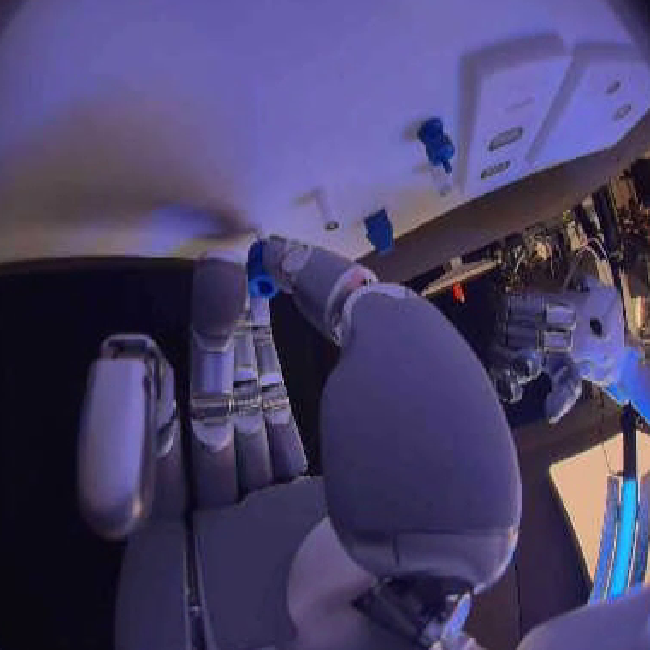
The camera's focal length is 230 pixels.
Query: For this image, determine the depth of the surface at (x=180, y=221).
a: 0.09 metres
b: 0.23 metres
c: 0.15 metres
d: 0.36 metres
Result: a
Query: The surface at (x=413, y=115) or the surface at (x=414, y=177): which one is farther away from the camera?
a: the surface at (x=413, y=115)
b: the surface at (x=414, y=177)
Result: b
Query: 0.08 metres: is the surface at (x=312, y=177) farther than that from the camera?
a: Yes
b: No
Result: a
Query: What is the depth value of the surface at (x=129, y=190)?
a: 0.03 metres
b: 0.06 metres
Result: b
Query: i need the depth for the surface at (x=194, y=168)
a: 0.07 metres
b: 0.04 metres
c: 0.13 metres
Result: a
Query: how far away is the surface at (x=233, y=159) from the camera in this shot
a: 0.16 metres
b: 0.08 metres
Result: b
